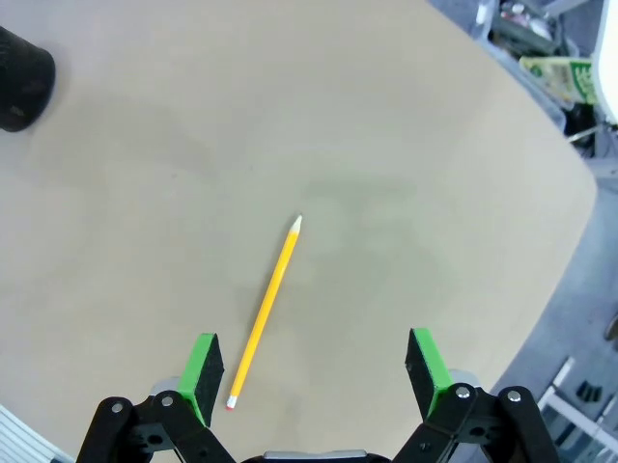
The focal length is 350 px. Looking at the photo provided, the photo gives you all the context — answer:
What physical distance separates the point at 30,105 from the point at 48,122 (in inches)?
1.01

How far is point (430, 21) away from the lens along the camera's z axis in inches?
10.34

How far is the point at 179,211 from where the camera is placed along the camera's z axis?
0.260 meters

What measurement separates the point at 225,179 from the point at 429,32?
0.731ft

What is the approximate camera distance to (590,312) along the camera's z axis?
1489 mm

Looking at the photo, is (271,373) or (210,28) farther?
(271,373)

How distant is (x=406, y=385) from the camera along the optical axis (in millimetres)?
311

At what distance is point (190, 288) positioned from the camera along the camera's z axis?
0.270m

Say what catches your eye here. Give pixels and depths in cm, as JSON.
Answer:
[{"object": "pencil", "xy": [264, 313], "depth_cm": 27.5}]

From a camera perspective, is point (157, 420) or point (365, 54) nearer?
point (157, 420)

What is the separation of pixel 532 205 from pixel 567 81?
1230mm

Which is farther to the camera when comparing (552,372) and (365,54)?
(552,372)

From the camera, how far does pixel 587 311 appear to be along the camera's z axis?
1.480 metres

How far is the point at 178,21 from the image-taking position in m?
0.236

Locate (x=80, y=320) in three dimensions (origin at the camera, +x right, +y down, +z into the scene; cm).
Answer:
(-20.3, 7.1, 26.0)

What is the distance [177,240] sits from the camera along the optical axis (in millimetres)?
263

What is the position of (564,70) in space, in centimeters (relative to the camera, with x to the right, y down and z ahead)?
(100.6, -67.0, 100.0)

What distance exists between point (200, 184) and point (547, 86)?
1486mm
